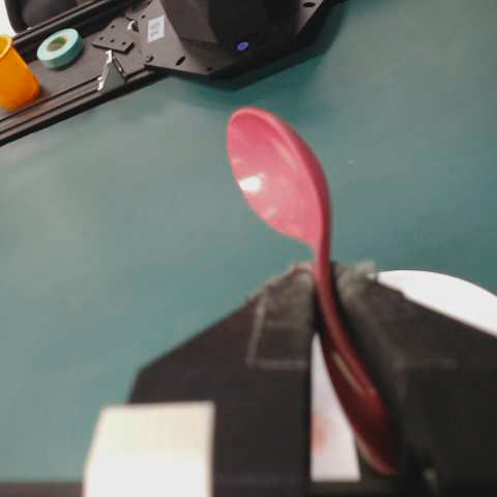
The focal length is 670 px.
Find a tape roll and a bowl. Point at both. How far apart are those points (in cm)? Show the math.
Tape roll: at (59, 47), depth ≈ 75.6 cm
Bowl: at (469, 300), depth ≈ 34.5 cm
Difference in the image plane ≈ 43.0 cm
Depth difference = 75.6 - 34.5 = 41.1 cm
Distance = √(difference in the image plane² + depth difference²) = √(43.0² + 41.1²) = 59.5 cm
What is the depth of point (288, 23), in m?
0.597
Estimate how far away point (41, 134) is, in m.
0.667
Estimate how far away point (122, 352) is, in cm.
47.2
